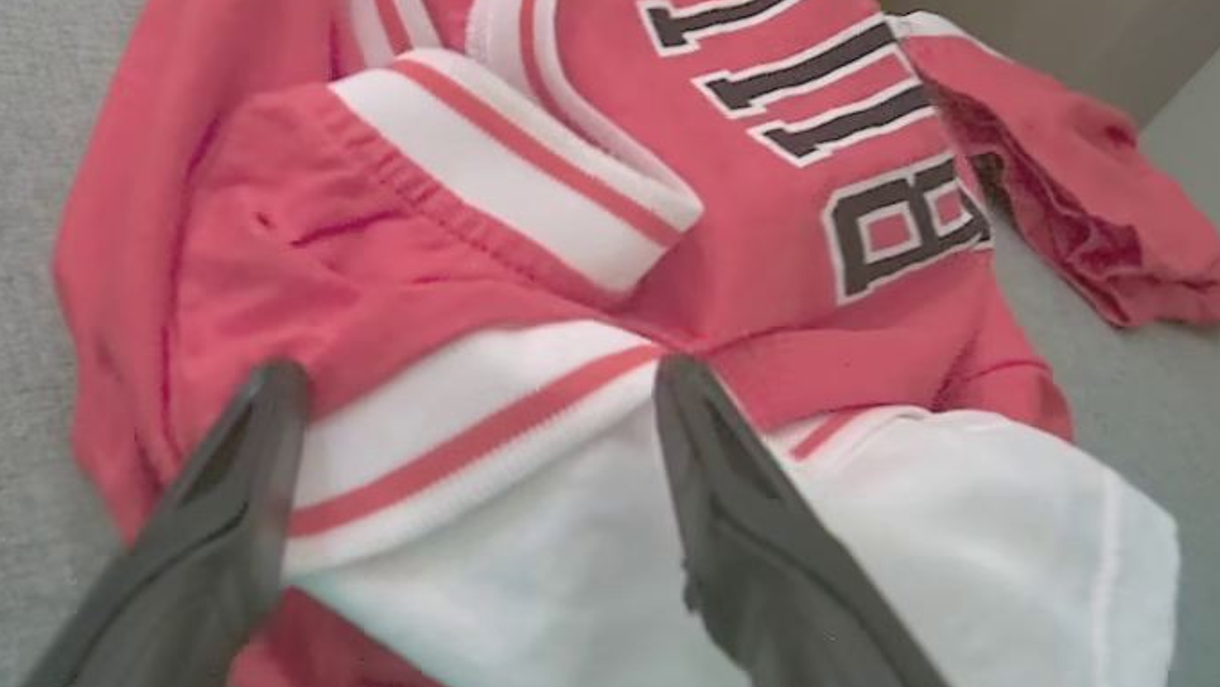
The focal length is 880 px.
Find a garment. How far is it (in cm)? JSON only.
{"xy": [522, 142], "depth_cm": 12.8}
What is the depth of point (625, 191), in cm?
13.1
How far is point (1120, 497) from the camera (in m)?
0.155
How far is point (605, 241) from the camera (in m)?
0.128
